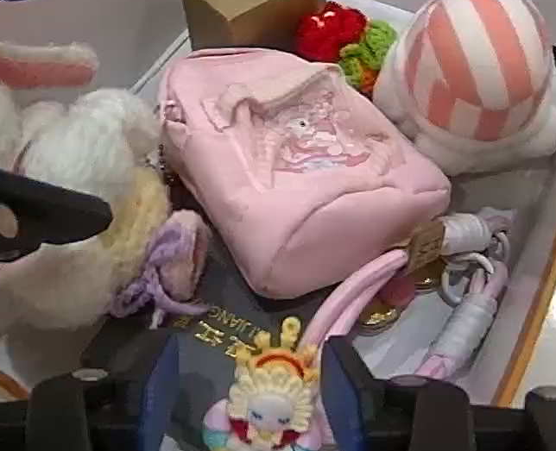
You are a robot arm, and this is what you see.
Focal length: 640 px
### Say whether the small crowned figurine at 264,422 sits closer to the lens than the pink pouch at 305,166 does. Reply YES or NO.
YES

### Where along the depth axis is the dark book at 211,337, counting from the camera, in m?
The dark book at 211,337 sits about 0.219 m away.

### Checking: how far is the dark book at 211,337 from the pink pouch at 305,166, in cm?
About 6.7 cm apart.

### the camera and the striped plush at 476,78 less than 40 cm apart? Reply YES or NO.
YES

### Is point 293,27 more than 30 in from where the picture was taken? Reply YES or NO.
NO

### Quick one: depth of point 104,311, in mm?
Point 104,311 sits about 202 mm away.

